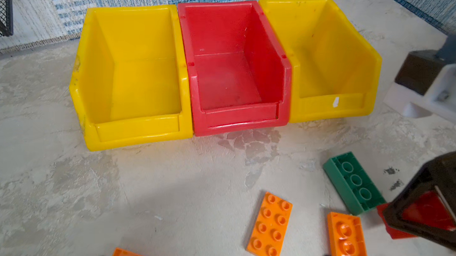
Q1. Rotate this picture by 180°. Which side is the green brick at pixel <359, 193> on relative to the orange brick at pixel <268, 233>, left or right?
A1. Left.

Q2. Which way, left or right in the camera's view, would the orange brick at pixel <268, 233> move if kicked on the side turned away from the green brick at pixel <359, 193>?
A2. Right.

